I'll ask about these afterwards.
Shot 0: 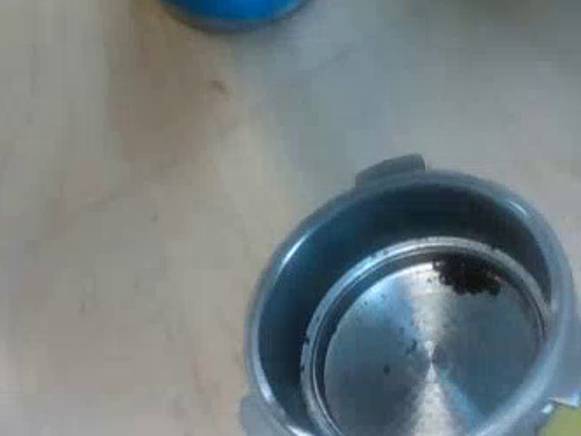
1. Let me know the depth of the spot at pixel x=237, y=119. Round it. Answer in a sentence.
It's roughly 26 centimeters from the lens.
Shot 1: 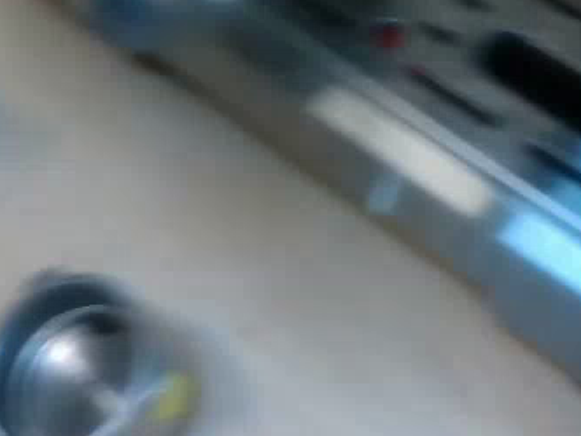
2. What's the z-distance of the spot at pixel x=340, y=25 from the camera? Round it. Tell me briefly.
About 35 centimeters from the camera.
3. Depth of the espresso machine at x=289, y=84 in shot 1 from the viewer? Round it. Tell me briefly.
Approximately 35 centimeters.
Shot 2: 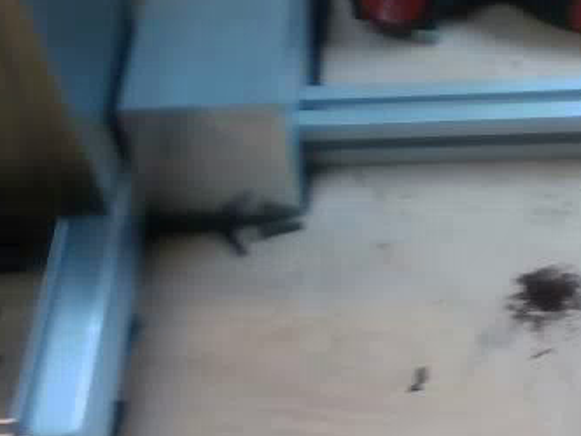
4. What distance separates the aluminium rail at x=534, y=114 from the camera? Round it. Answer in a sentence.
The aluminium rail at x=534, y=114 sits about 53 centimeters away.
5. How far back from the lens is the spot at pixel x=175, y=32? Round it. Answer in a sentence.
It's about 52 centimeters away.
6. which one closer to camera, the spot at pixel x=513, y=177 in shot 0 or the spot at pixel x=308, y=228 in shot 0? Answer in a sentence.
That's the spot at pixel x=308, y=228 in shot 0.
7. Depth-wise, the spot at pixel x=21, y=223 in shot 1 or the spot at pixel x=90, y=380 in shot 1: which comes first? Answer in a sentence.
It looks like the spot at pixel x=90, y=380 in shot 1 is nearer.
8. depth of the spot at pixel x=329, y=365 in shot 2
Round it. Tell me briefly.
About 48 centimeters.
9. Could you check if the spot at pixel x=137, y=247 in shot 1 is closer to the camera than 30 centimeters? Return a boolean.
False
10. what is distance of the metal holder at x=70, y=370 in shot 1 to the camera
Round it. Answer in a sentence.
Its depth is about 33 centimeters.
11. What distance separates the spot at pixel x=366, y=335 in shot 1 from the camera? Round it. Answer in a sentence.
The camera is 36 centimeters from the spot at pixel x=366, y=335 in shot 1.
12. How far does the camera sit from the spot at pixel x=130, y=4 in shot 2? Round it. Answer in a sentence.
It's 55 centimeters away.
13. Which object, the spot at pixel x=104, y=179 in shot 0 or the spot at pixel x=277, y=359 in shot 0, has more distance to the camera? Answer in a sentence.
It's the spot at pixel x=104, y=179 in shot 0.
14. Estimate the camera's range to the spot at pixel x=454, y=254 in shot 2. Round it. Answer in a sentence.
That's 52 centimeters.
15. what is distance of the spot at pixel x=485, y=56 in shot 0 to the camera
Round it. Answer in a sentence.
It's 26 centimeters away.
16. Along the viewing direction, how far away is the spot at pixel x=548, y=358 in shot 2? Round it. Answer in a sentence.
The spot at pixel x=548, y=358 in shot 2 sits about 47 centimeters away.
